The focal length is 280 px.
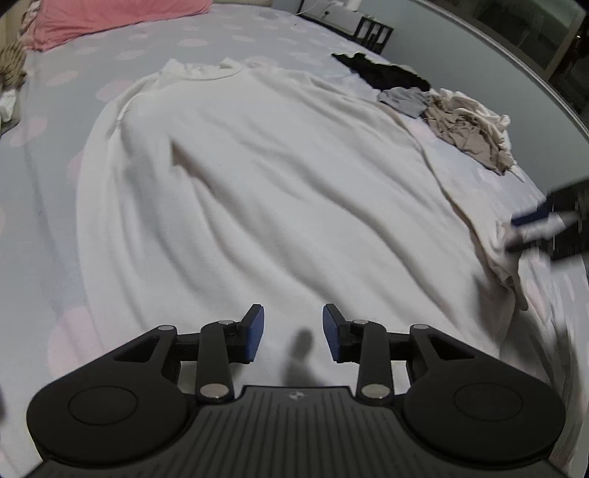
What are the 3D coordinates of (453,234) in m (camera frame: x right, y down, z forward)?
(0.178, -0.013, 0.273)

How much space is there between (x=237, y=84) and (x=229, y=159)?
207 mm

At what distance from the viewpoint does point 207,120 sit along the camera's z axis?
30.3 cm

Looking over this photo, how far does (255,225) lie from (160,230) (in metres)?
0.080

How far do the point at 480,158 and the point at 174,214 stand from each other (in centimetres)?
64.7

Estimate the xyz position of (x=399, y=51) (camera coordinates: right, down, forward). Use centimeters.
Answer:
(65.6, -122.6, 131.1)

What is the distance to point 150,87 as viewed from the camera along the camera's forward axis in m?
0.324

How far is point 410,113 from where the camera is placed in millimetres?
486

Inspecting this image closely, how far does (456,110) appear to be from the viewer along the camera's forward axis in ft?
1.892

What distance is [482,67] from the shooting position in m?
1.035

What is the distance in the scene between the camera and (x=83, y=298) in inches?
5.79

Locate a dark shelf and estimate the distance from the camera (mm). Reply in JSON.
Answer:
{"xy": [372, 26], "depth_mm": 1216}

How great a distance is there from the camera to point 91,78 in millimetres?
312

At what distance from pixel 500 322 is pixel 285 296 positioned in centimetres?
24.5

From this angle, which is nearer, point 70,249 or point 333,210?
point 70,249

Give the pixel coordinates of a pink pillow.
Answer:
(110,18)

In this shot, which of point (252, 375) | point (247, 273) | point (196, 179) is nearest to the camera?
point (252, 375)

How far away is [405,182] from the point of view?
297 millimetres

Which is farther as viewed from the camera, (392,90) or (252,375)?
(392,90)
